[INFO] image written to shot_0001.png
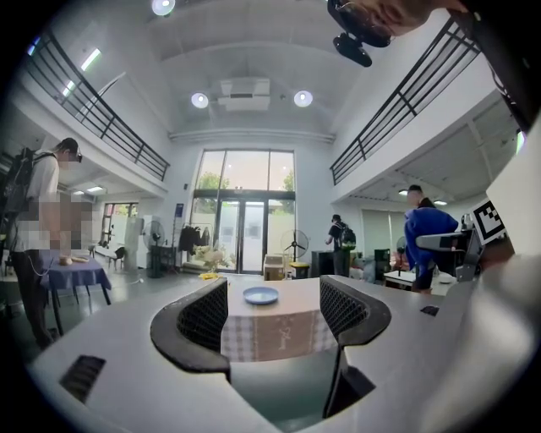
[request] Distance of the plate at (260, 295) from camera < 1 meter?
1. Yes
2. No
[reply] 1
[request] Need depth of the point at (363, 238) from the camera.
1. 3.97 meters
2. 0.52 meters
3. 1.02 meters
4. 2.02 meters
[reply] 1
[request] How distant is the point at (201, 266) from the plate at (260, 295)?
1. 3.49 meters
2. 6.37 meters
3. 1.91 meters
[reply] 1
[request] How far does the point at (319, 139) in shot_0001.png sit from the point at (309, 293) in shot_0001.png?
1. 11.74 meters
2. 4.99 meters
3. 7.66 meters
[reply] 2
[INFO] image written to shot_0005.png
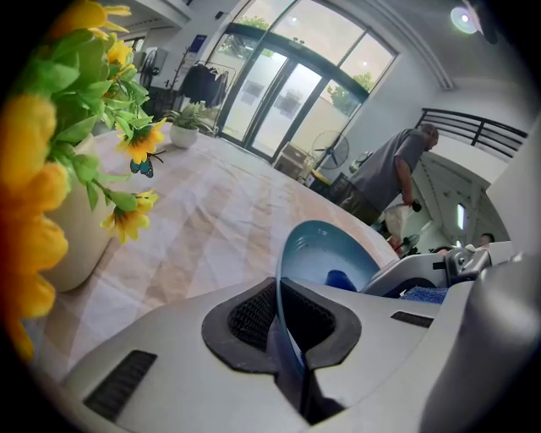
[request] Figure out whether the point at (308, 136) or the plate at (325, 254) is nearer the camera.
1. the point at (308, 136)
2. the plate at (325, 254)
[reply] 2
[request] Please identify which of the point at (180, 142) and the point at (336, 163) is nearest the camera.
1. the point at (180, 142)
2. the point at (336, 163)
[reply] 1
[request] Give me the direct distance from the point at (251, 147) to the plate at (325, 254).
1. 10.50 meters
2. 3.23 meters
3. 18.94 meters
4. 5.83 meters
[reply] 2
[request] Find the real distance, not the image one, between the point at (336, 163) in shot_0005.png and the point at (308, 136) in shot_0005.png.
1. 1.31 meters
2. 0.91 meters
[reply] 2
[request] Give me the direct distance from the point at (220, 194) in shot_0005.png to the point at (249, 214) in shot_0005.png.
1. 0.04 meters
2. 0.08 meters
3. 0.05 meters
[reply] 3
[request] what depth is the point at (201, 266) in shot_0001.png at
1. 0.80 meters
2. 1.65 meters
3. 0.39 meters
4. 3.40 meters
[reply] 4
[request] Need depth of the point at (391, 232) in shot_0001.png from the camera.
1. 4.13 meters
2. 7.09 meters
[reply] 1
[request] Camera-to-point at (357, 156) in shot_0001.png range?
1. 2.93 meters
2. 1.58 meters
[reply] 1
